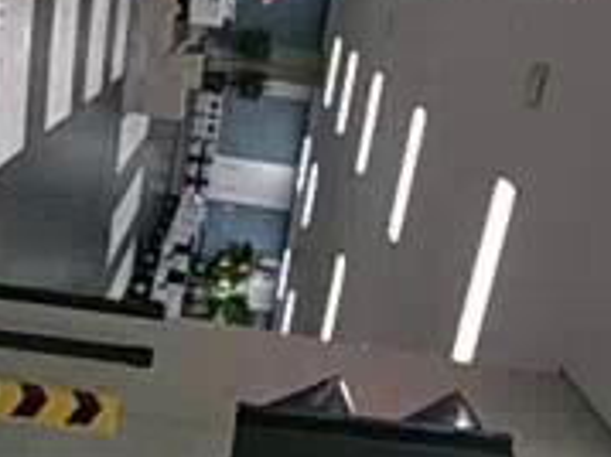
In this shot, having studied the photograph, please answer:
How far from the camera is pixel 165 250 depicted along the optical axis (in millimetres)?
10318

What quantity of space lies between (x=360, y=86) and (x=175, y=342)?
7.379 m

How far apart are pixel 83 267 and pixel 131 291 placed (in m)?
3.310

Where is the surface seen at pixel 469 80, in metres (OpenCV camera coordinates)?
(1.184, -1.093, 5.467)

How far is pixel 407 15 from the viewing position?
309.84 inches

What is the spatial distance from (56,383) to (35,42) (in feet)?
5.834

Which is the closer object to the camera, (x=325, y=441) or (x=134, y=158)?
(x=325, y=441)

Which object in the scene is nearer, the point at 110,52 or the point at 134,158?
the point at 110,52

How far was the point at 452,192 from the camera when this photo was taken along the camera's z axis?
18.104ft

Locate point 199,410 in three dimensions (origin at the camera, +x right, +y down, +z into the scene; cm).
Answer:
(-38.9, 66.0, 269.5)

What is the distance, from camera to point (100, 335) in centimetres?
317.5

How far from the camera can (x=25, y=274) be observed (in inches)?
161.98

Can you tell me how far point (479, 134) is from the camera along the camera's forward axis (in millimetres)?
5078

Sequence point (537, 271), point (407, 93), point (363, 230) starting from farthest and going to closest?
point (363, 230) > point (407, 93) > point (537, 271)

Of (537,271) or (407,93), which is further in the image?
(407,93)

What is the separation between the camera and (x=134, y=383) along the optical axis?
276.8 centimetres

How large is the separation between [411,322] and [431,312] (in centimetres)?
50.5

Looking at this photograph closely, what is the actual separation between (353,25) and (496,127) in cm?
712.8

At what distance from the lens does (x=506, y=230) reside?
435.8 cm

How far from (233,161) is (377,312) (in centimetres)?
824.2

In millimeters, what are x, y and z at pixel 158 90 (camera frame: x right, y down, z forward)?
(-1377, -1294, 6773)

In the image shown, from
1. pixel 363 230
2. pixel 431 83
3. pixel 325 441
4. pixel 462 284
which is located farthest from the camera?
pixel 363 230

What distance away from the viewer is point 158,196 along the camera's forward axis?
1164.6cm
